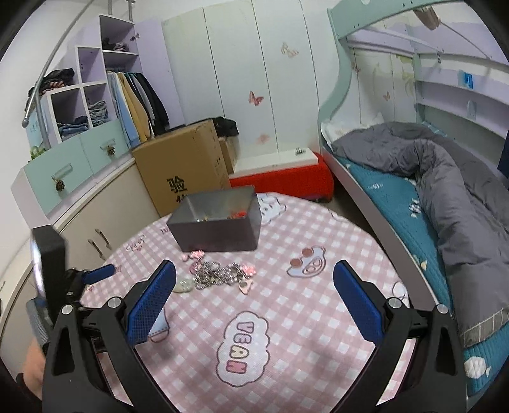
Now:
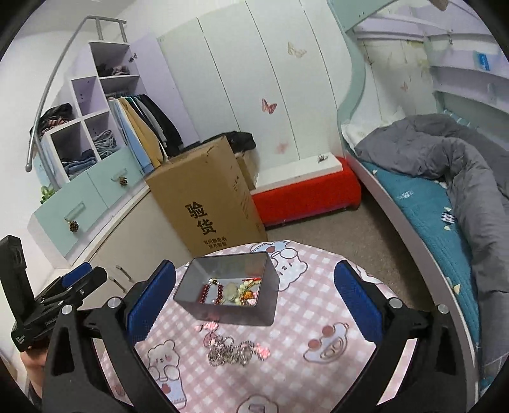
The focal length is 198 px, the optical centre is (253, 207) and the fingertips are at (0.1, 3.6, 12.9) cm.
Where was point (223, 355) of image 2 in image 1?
[209, 276]
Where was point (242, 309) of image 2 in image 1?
[230, 233]
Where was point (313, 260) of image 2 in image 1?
[291, 203]
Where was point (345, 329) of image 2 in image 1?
[322, 251]
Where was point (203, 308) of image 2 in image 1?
[191, 239]
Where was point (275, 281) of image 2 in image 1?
[258, 218]
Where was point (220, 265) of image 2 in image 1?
[211, 205]
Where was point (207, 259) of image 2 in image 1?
[198, 197]
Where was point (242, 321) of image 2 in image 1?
[228, 247]
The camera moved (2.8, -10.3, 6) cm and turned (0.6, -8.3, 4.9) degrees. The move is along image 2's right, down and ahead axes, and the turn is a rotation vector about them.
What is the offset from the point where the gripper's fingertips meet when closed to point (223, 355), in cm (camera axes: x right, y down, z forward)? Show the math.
In image 1: (209, 276)
Lens distortion: too large to triangulate
Depth ≈ 22.5 cm
Right of the camera ≈ -4.5 cm
Down from the camera ≈ 21.6 cm
Offset = (right, down, depth) - fingertips = (-4.5, 21.6, 22.5) - (0.1, 3.6, 12.9) = (-4.6, 18.0, 9.6) cm
If I closed now, would that point be between the fingertips? no
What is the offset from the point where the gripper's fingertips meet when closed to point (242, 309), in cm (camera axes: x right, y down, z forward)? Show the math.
In image 1: (230, 233)
Lens distortion: too large to triangulate
Depth ≈ 22.7 cm
Right of the camera ≈ -1.4 cm
Down from the camera ≈ 13.1 cm
Offset = (right, down, depth) - fingertips = (-1.4, 13.1, 22.7) - (0.1, 3.6, 12.9) = (-1.5, 9.5, 9.8) cm
If I closed now, would that point be between the fingertips? no
